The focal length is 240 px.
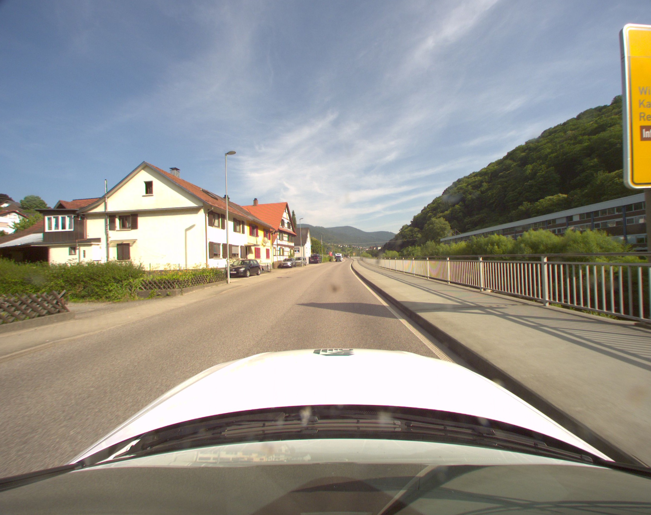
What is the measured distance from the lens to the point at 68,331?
5241mm

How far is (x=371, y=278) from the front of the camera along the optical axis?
1543 cm

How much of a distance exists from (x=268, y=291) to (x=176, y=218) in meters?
12.2

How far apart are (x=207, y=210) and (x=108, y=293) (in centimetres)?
1050

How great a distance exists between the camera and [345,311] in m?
6.96

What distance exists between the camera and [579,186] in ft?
13.6

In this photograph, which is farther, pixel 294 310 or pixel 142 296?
pixel 142 296

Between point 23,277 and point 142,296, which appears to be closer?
point 142,296

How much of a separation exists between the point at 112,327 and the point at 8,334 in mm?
1636

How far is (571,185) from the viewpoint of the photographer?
4.28 metres

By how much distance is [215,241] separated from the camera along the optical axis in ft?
66.4

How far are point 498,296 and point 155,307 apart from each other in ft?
35.1

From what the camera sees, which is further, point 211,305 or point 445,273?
point 445,273

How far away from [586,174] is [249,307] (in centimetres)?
842

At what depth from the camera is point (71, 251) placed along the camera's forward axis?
1920cm

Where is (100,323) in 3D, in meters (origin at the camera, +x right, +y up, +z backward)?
(-5.75, -1.65, -6.10)

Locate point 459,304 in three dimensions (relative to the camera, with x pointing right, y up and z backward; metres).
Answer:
(3.38, -1.26, -6.35)

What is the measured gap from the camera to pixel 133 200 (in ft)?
63.0

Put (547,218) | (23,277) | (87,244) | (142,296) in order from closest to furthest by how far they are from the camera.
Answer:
(142,296), (23,277), (87,244), (547,218)

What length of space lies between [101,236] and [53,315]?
1814cm

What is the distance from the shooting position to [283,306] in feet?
25.4

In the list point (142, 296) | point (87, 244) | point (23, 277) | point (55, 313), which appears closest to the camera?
point (55, 313)

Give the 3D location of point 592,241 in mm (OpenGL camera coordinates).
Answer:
(36378, 1941, -33792)
